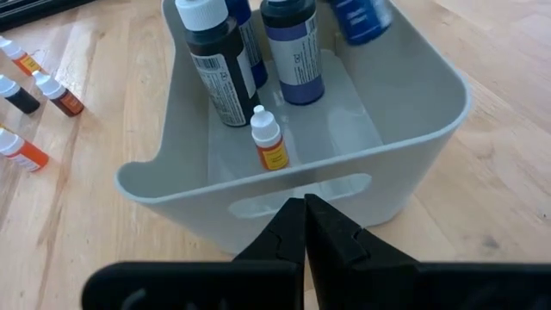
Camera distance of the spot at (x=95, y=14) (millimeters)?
That's 443 millimeters.
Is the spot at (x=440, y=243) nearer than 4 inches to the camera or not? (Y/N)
N
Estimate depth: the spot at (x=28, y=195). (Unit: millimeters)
Looks like 228 millimeters.
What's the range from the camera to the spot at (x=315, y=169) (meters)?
Estimated at 0.096 meters.
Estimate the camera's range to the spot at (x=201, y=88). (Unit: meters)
The camera is 0.238 meters from the spot at (x=201, y=88).
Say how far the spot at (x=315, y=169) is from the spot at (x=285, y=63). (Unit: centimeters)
Approximately 12.1 centimeters.
